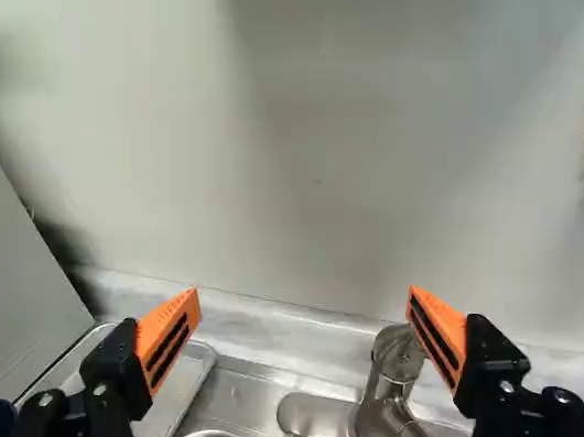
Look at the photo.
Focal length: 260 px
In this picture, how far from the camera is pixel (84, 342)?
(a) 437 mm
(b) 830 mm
(a) 437 mm
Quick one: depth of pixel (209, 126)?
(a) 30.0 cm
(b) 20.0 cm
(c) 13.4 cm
(a) 30.0 cm
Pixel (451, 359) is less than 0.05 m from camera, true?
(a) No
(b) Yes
(a) No
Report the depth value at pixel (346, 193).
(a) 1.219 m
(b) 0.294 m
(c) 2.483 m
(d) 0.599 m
(b) 0.294 m
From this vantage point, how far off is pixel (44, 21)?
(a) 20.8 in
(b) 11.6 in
(b) 11.6 in
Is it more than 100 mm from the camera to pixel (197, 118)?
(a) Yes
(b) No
(a) Yes
